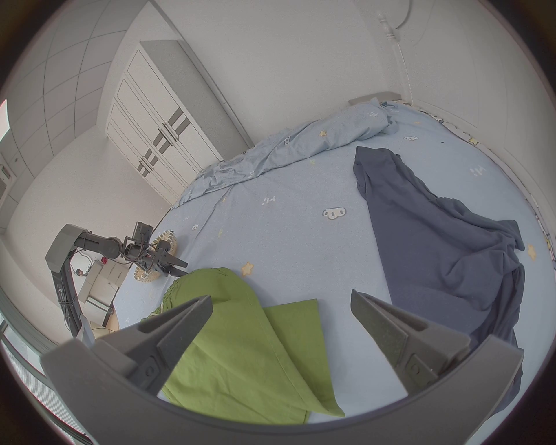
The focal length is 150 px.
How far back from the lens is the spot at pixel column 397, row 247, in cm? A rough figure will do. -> Its depth is about 21 centimeters.
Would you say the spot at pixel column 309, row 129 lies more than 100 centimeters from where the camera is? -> no
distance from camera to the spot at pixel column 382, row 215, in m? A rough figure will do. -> Approximately 0.26 meters.
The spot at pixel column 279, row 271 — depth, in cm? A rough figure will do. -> Approximately 29 centimeters.
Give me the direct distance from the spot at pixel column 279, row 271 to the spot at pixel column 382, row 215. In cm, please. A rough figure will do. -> Straight line: 23 centimeters.
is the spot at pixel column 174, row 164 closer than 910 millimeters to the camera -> no
